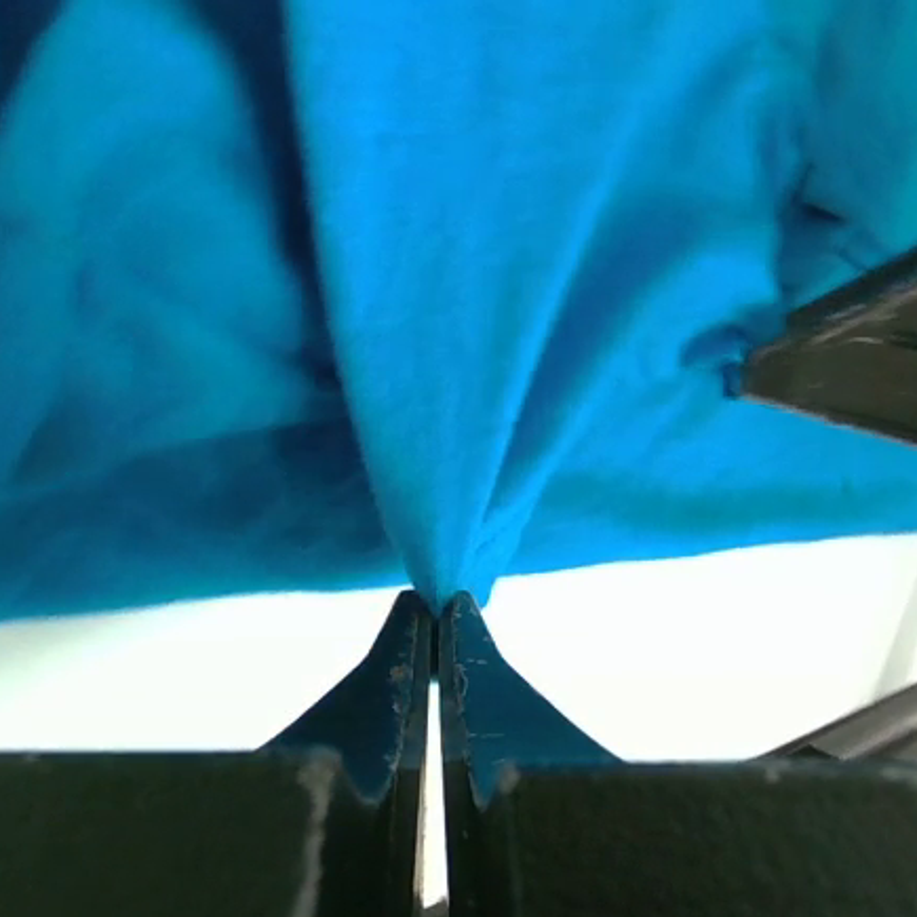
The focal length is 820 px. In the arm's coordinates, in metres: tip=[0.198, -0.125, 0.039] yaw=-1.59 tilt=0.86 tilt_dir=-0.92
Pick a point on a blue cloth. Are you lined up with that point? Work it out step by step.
Blue cloth: pixel (167, 300)
Spot straight below the gripper: (346, 556)
Offset right in the picture ≈ -0.035 m
Offset up in the picture ≈ 0.056 m
Picture right, in the arm's axes = (cos(yaw), sin(yaw)) = (cos(-1.59), sin(-1.59)) = (-0.019, -1.000)
Picture up, in the arm's axes = (-sin(yaw), cos(yaw)) = (1.000, -0.019)
Move = offset right × picture right + offset up × picture up = -0.035 × (-0.019, -1.000) + 0.056 × (1.000, -0.019) = (0.057, 0.034) m
Target = tip + move = (0.198, -0.125) + (0.057, 0.034) = (0.255, -0.091) m
Length of the move = √(0.057² + 0.034²) = 0.066 m
Lined up (within 0.02 m)? 0.066 ≥ 0.02, so no
